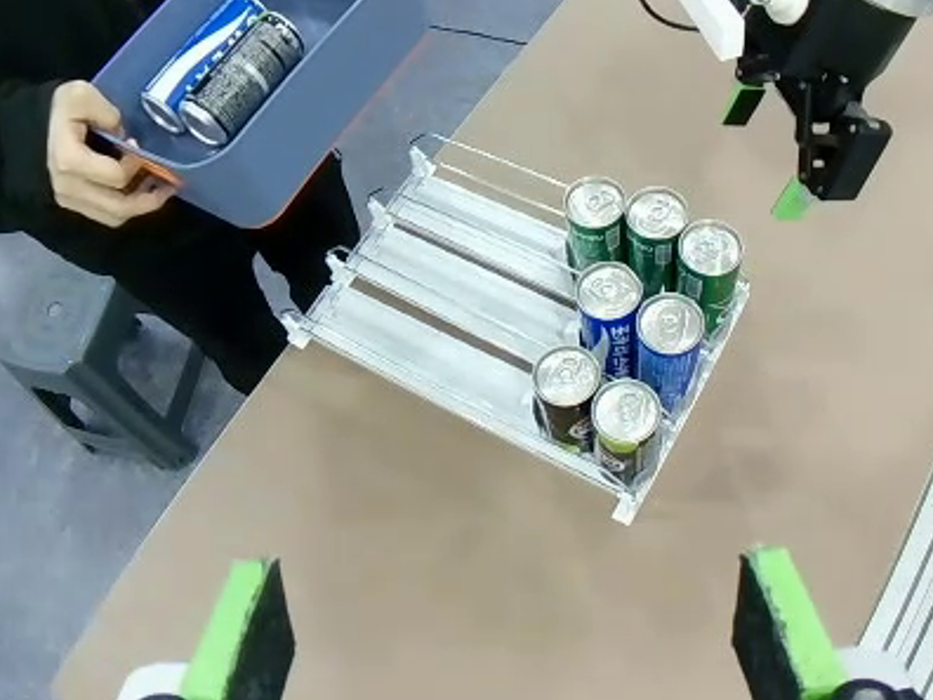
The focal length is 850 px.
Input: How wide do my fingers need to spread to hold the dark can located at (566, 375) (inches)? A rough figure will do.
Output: 2
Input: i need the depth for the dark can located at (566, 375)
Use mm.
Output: 638
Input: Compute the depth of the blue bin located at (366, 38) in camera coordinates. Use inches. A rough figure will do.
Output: 26
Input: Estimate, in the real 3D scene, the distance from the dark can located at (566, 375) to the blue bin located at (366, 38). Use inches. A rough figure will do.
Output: 12
